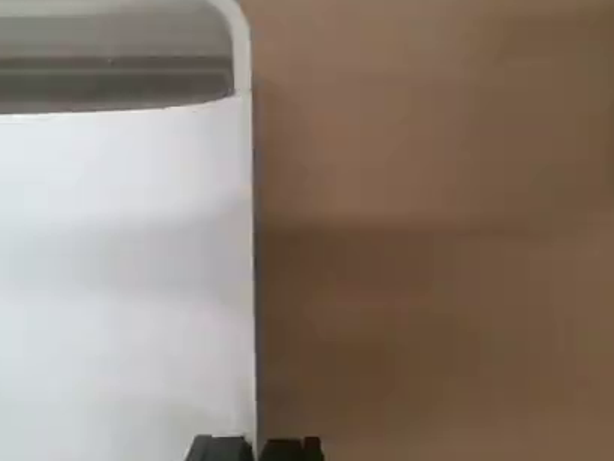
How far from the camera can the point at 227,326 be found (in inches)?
10.47

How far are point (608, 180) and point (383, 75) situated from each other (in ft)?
0.356

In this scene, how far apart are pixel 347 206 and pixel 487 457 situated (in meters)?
0.148

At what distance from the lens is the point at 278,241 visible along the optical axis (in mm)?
260

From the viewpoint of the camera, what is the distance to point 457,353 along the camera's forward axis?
0.896 ft

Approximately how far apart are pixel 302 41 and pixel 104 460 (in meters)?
0.221

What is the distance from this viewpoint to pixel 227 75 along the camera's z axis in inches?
9.61

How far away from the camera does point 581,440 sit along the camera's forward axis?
0.284 metres

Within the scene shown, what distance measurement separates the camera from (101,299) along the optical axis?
0.864 ft

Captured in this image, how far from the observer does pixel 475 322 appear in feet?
0.886

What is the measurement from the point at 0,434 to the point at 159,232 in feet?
0.450

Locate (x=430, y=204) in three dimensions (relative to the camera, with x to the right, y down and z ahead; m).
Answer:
(0.054, -0.011, 0.258)

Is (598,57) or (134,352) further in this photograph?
(134,352)

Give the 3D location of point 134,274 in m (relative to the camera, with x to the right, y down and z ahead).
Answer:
(-0.078, 0.020, 0.261)

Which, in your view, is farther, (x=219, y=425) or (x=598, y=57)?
(x=219, y=425)

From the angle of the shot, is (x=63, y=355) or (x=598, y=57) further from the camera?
(x=63, y=355)

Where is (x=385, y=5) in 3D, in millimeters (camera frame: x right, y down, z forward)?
(31, -89, 241)

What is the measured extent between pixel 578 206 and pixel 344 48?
12.3 cm

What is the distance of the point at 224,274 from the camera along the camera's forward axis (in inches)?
10.29

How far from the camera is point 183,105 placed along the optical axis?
0.246m

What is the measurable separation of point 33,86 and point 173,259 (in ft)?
0.301
